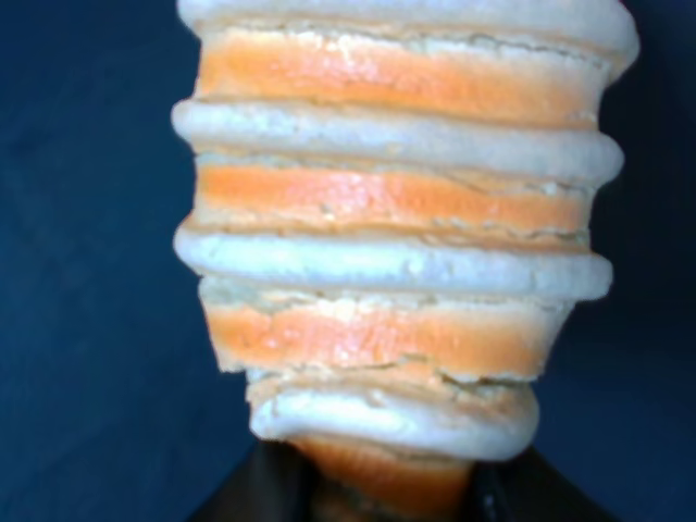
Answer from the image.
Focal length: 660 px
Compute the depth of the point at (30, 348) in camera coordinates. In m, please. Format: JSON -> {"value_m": 0.282}
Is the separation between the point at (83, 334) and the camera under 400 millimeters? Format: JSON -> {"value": true}
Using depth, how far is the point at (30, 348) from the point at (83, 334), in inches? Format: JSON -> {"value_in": 0.9}
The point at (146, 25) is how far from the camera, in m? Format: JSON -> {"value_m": 0.263}
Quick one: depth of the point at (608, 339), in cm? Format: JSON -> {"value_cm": 27.1}
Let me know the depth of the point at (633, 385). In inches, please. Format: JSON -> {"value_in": 10.8}
